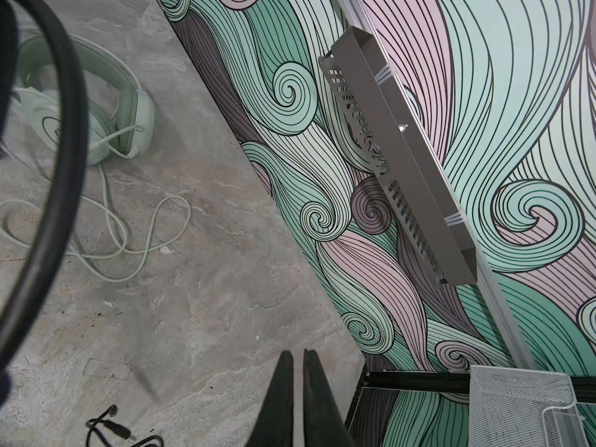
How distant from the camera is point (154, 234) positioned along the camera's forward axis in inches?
17.69

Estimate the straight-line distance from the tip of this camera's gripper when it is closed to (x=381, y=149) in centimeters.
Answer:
34.3

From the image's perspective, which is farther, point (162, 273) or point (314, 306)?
point (314, 306)

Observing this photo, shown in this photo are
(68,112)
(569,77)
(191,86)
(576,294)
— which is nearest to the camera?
(68,112)

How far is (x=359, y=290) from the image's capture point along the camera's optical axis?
69.9 cm

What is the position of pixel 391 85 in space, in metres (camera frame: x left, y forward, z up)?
(-0.163, 0.437, 0.226)

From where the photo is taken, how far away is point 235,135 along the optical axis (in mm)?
699

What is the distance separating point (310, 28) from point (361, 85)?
253 millimetres

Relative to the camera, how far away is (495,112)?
0.412m

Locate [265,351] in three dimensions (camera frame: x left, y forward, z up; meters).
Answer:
(0.069, 0.533, -0.252)

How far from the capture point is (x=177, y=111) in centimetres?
56.9

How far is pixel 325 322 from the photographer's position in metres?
0.691

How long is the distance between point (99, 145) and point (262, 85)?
1.244 feet

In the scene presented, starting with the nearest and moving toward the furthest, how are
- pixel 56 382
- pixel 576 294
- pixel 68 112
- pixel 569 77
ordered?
1. pixel 68 112
2. pixel 56 382
3. pixel 569 77
4. pixel 576 294

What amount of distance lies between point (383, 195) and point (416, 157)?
4.85 inches

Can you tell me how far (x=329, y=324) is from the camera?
70.0cm

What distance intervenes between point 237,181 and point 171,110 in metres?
0.203

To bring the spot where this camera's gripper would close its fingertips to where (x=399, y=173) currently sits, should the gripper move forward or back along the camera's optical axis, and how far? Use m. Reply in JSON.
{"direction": "forward", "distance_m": 0.280}

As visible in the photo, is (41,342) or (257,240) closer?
(41,342)

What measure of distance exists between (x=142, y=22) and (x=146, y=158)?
0.338 metres

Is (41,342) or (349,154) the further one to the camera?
(349,154)

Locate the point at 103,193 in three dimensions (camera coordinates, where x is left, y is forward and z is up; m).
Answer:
(0.315, 0.406, 0.045)

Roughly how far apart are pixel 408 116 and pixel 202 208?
1.427 feet

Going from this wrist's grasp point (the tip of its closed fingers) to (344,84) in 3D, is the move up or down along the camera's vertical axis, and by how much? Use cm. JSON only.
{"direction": "up", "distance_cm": 24.1}

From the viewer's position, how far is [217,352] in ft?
1.518

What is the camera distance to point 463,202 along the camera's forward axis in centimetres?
48.7

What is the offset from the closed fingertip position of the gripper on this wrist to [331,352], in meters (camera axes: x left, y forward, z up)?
(-0.090, 0.577, -0.271)
